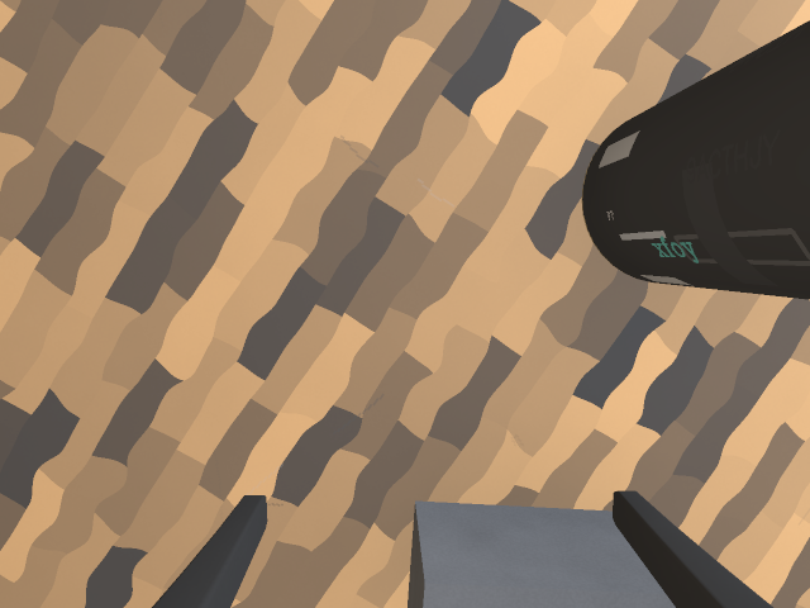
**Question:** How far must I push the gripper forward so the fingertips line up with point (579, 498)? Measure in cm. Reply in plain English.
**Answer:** Depth-wise, along the approach, point (579, 498) lies in front of the fingers by 4.1 centimeters.

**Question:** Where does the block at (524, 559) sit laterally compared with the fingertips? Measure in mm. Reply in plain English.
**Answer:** Laterally, the block at (524, 559) lies away from the gripper tips by 24 millimeters right.

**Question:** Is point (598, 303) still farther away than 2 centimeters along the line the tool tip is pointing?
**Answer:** Yes

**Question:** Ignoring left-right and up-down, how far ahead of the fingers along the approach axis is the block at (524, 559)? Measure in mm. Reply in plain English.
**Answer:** The block at (524, 559) lies ahead of the gripper tips, along the gripper axis, by 8 millimeters.

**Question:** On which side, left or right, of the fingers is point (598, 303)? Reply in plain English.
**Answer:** Compared with the jaws, point (598, 303) is off to the right.

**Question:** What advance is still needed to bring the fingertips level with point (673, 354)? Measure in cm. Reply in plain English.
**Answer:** Along the tool axis, point (673, 354) sits beyond the tool tip by 4.3 centimeters.

